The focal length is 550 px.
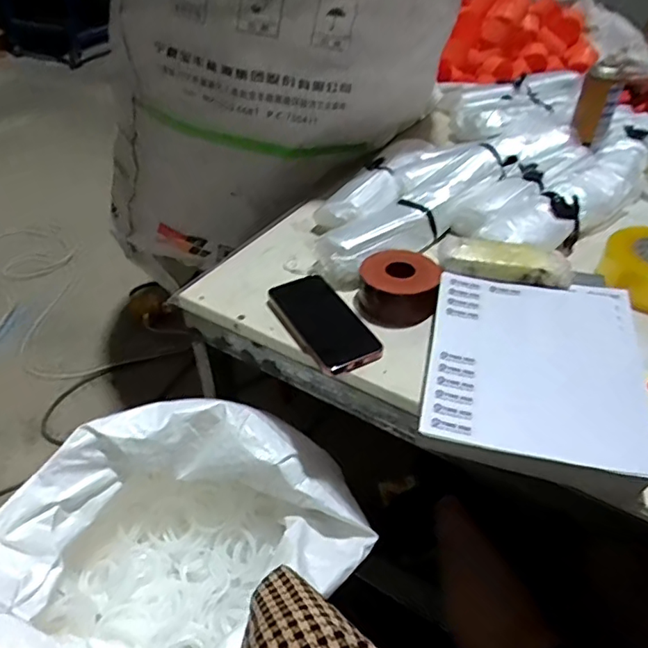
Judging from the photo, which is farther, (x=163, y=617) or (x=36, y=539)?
(x=163, y=617)

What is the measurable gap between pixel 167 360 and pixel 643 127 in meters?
1.162

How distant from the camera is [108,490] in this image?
0.670m

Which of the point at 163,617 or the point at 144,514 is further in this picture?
the point at 144,514

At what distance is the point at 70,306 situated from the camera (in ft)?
5.332

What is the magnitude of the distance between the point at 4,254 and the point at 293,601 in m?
1.754

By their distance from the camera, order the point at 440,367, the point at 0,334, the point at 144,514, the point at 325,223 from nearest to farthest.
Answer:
the point at 440,367 → the point at 144,514 → the point at 325,223 → the point at 0,334

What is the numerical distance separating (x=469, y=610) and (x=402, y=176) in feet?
2.064

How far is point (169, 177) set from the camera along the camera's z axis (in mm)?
1029

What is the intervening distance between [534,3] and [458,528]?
5.787 ft

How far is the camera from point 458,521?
93.5 centimetres

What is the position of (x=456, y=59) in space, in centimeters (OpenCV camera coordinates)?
(41.9, -83.7, 175.2)

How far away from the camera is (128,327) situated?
1543mm

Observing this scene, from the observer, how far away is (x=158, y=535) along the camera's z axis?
73.9 centimetres

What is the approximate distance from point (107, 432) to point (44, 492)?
9.1 centimetres

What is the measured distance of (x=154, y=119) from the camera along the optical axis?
3.220ft

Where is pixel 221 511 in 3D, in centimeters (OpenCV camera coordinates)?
(-14.9, 27.2, 80.4)

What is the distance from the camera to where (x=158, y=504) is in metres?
0.763

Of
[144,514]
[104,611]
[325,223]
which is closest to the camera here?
[104,611]

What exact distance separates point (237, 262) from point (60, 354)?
938 millimetres

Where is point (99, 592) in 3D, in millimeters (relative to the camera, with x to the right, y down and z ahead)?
(-274, 329, 677)

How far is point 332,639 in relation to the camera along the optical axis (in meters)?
0.442

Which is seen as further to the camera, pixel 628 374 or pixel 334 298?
pixel 334 298
